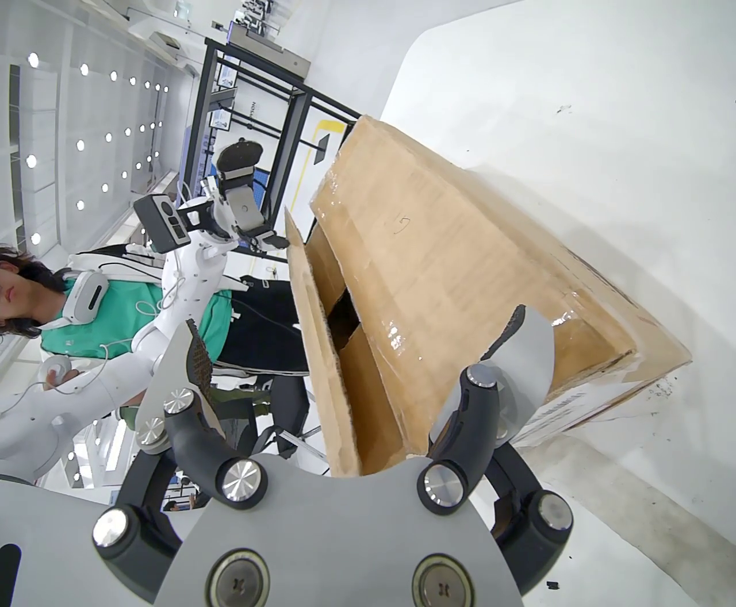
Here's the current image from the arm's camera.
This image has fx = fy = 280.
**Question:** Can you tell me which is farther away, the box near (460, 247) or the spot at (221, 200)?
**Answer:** The spot at (221, 200) is the farther one.

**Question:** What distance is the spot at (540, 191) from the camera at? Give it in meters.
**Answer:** 0.271 meters or so.

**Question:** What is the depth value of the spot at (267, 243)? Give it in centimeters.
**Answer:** 36.7 centimeters.

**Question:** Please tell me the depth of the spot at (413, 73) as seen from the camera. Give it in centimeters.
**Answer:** It's roughly 48.0 centimeters from the lens.

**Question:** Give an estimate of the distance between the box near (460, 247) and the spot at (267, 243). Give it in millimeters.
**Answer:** Roughly 281 millimeters.

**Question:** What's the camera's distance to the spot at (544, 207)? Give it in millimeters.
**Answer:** Roughly 266 millimeters.

